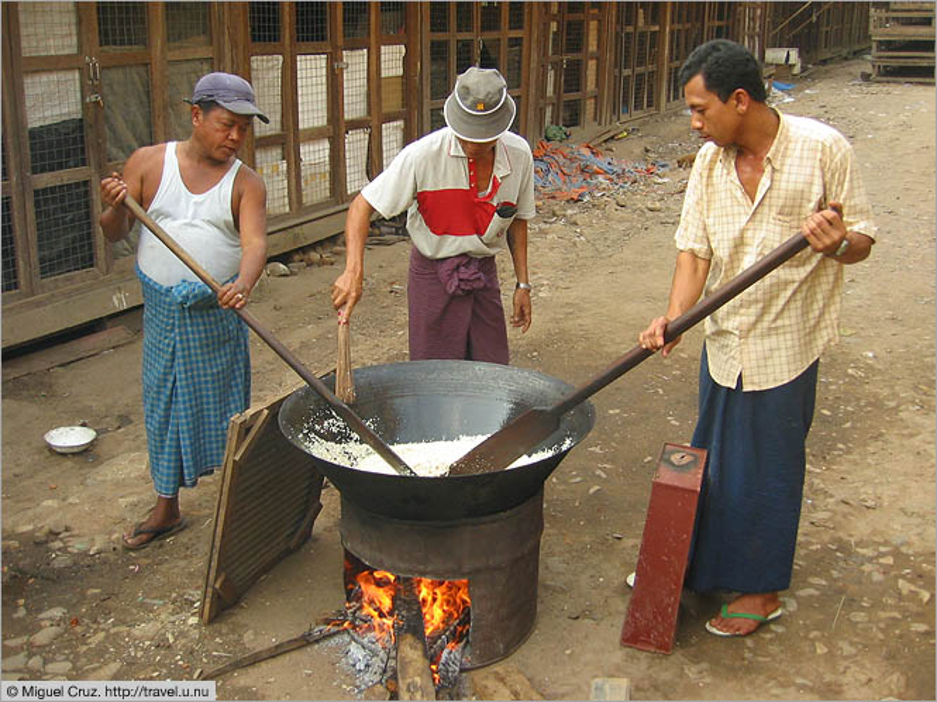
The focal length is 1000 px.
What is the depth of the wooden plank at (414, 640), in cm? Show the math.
Edges: (412, 578), (414, 700)
Actual span ≈ 38.6 cm
Apparent span = sqrt((414 - 412)^2 + (700 - 578)^2) = 122 px
Distance = focal length * actual span / apparent span = 1000 * 38.6 / 122 = 316.4 cm
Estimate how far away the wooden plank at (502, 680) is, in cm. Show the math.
Edges: (470, 689), (538, 690)
Actual span ≈ 21.9 cm
Apparent span = sqrt((538 - 470)^2 + (690 - 689)^2) = 68 px
Distance = focal length * actual span / apparent span = 1000 * 21.9 / 68 = 322.1 cm
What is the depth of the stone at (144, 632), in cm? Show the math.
Edges: (132, 634), (161, 626)
Actual span ≈ 10.8 cm
Apparent span = sqrt((161 - 132)^2 + (634 - 626)^2) = 30 px
Distance = focal length * actual span / apparent span = 1000 * 10.8 / 30 = 360.0 cm
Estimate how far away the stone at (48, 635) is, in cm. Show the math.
Edges: (33, 645), (60, 627)
Actual span ≈ 11.7 cm
Apparent span = sqrt((60 - 33)^2 + (645 - 627)^2) = 32 px
Distance = focal length * actual span / apparent span = 1000 * 11.7 / 32 = 365.6 cm
